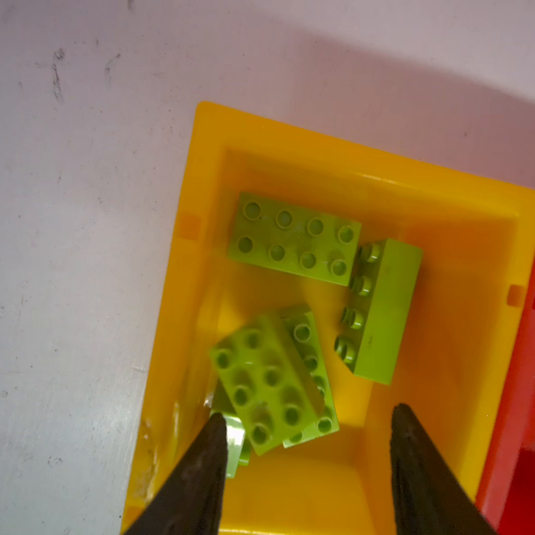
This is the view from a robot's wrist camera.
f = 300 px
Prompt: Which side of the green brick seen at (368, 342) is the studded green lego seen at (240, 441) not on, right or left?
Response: right

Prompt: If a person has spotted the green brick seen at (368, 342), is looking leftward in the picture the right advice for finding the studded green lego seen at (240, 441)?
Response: yes

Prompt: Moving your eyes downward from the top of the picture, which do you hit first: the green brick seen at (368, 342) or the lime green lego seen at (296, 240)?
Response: the lime green lego

